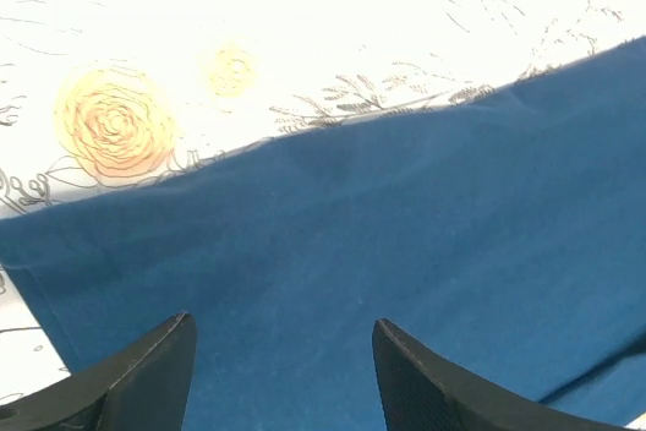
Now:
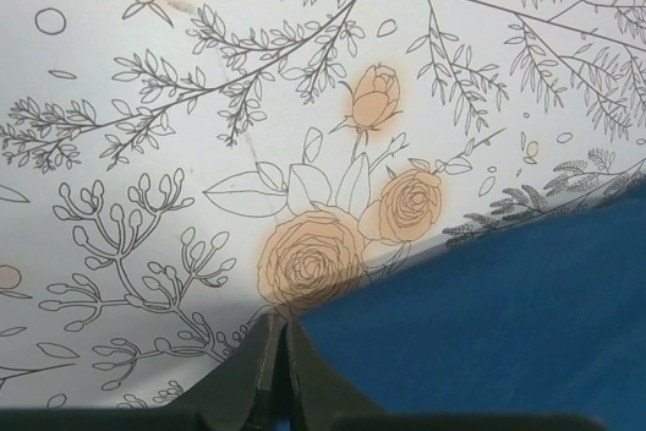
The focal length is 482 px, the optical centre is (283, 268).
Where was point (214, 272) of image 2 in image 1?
[2, 108]
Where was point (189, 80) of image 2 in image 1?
out of view
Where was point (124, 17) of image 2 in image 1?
out of view
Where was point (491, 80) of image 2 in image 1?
out of view
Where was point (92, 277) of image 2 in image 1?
out of view
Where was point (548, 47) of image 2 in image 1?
out of view
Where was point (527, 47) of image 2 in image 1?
out of view
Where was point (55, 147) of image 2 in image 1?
out of view
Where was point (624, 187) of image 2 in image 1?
[472, 98]
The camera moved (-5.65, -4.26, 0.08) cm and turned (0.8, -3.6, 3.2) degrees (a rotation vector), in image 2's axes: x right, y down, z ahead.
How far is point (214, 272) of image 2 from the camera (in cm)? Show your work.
Same point in image 1: (2, 108)
Lens distortion: small
Without the rotation = (2, 108) rotated by (-0.8, 3.6, -3.2) degrees = (34, 135)
Shift in x = 34 − 214 = -180 px
Pixels from centre = 34 − 283 = -249 px
Depth = (focal length × move right − pixels from centre × move ahead) / shift = (482 × (-5.65) − (-249) × 0.08) / (-180) = (-2723.3 − (-19.92)) / (-180) = -2703.38 / (-180) = 15.0 cm
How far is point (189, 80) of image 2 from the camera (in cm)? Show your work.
Same point in image 1: out of view, so can't triangulate
Estimated depth ≈ 12.5 cm
